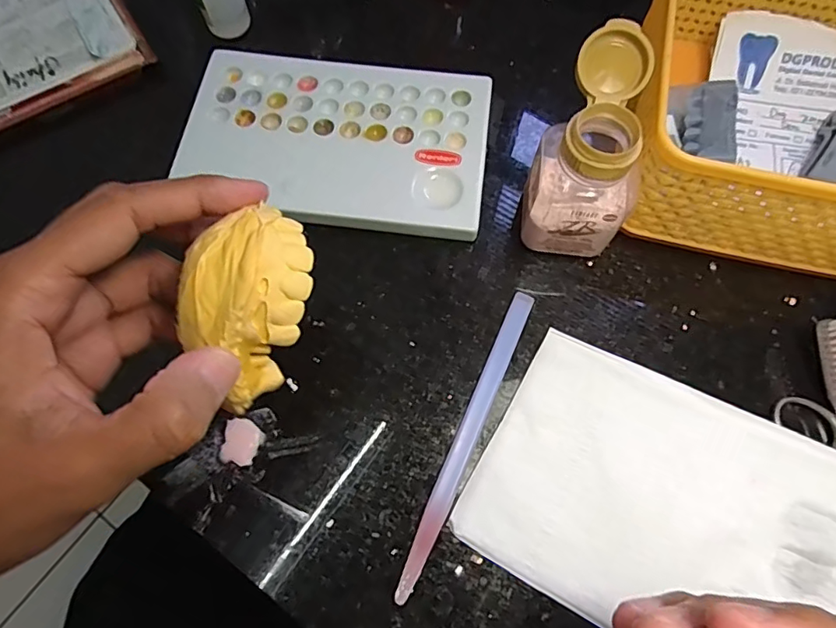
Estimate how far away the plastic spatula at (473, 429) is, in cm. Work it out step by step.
Endpoints: (524, 292), (398, 604)
Real span: about 14.4 cm
Apparent span = sqrt((524 - 398)^2 + (604 - 292)^2) = 336 px
Focal length: about 520 px
Distance from the camera = focal length * real span / apparent span = 520 * 14.4 / 336 = 22.3 cm
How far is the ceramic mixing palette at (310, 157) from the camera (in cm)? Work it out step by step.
Endpoints: (184, 128), (486, 159)
Real span: about 15.6 cm
Apparent span = sqrt((486 - 184)^2 + (159 - 128)^2) = 304 px
Distance from the camera = focal length * real span / apparent span = 520 * 15.6 / 304 = 26.7 cm
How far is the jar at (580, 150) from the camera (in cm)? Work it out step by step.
Endpoints: (612, 19), (568, 255)
Real span: about 10.6 cm
Apparent span = sqrt((612 - 568)^2 + (255 - 19)^2) = 240 px
Distance from the camera = focal length * real span / apparent span = 520 * 10.6 / 240 = 23.0 cm
